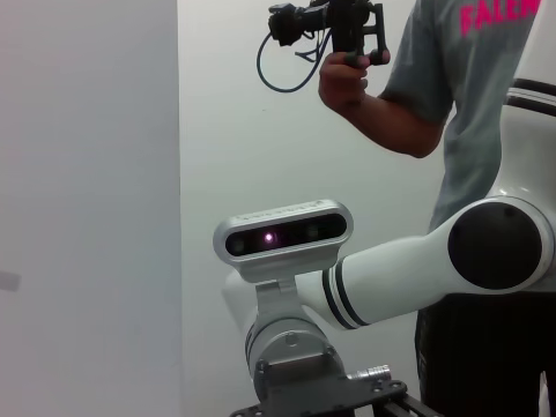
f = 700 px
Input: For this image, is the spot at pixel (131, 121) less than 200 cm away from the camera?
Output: Yep
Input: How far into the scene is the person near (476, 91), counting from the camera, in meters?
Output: Roughly 1.125 m
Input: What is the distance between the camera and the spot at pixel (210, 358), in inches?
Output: Roughly 109.1 in
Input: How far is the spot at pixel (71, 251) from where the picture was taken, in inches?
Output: Roughly 33.1 in
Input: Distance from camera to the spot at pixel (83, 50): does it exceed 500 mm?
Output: Yep
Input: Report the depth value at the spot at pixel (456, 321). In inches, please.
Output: Roughly 50.4 in
